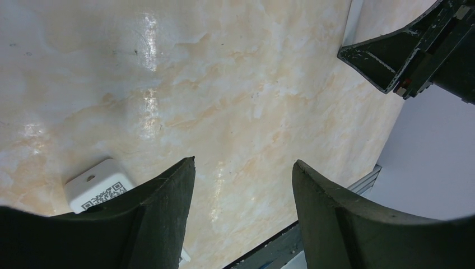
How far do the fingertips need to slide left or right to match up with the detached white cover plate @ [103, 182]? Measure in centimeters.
left by 8.7 cm
